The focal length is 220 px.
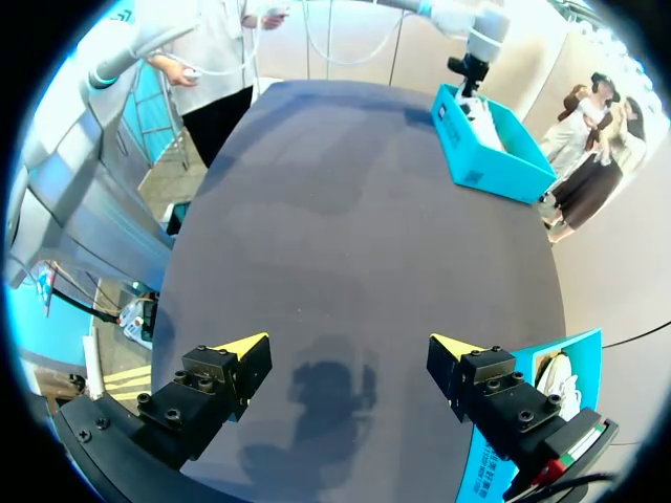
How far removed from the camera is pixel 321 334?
33.9cm

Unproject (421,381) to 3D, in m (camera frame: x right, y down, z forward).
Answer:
(0.121, 0.207, 0.314)

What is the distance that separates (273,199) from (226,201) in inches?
4.46

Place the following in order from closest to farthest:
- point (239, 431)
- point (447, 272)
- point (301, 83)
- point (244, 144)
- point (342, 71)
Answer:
point (239, 431) → point (447, 272) → point (244, 144) → point (301, 83) → point (342, 71)

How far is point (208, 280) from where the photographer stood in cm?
35.8

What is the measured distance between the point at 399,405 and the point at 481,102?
0.768 metres

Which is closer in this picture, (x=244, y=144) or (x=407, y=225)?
(x=407, y=225)

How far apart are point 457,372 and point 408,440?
0.326 metres

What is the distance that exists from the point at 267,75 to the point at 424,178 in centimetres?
194.4

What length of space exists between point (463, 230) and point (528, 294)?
229 millimetres

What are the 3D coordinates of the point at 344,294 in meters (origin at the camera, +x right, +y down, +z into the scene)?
(-0.009, 0.062, 0.368)

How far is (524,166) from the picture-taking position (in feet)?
1.236

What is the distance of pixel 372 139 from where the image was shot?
1.758ft

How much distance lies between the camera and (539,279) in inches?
15.86

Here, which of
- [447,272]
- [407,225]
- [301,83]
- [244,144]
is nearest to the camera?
[447,272]

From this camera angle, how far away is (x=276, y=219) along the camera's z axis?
41.7cm

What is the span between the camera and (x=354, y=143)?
52.5 cm

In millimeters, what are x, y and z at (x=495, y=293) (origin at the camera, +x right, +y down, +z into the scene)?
(302, 75, 383)

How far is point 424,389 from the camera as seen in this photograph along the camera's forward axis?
30.9 centimetres

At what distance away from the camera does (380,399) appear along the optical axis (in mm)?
300

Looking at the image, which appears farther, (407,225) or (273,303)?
(407,225)

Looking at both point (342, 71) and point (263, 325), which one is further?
point (342, 71)

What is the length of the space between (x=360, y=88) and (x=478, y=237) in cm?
71.4
